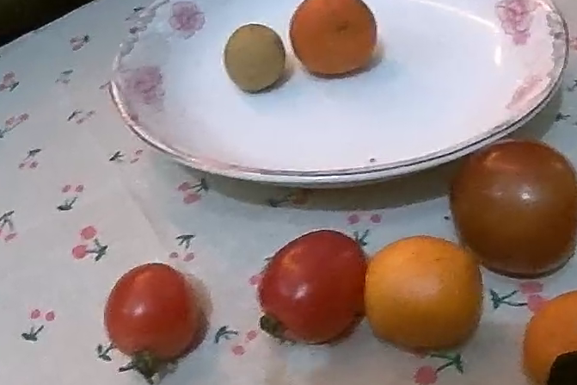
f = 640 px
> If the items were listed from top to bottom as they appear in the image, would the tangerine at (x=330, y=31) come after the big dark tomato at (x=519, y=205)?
no
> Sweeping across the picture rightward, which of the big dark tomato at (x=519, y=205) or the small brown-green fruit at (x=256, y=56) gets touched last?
the big dark tomato
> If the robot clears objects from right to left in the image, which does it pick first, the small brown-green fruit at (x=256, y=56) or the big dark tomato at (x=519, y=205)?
the big dark tomato
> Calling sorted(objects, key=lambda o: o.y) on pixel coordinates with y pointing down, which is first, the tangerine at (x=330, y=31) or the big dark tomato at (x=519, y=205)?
the tangerine
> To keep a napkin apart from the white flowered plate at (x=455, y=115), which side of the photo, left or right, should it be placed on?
left
